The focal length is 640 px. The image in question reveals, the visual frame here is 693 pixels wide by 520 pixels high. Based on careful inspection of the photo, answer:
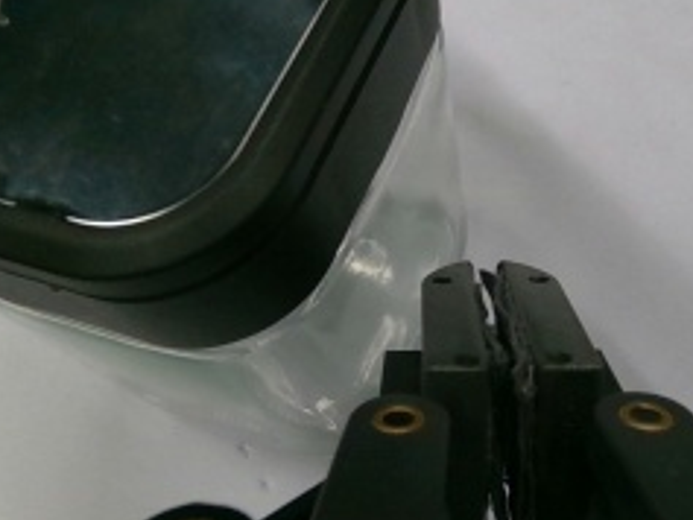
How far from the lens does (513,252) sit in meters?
0.15

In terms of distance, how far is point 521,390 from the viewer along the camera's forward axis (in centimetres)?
7.7

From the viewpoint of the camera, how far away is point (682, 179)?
0.501 feet

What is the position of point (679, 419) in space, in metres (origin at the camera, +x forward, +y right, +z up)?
(0.064, 0.036, -0.017)

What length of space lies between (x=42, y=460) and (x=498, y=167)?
0.13 m

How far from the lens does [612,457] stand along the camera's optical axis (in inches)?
2.41

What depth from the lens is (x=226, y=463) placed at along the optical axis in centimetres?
14.4

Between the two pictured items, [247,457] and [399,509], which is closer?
[399,509]

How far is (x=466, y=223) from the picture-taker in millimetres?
161

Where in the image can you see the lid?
(106, 83)

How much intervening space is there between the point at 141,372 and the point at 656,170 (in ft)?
0.45

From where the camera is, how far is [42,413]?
161 mm

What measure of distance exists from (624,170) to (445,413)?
0.375ft

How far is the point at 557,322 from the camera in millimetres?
83

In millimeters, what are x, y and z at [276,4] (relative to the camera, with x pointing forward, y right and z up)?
(90, -9, 35)

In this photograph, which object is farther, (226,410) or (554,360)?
(226,410)

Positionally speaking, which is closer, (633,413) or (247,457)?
(633,413)

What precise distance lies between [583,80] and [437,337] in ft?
0.41
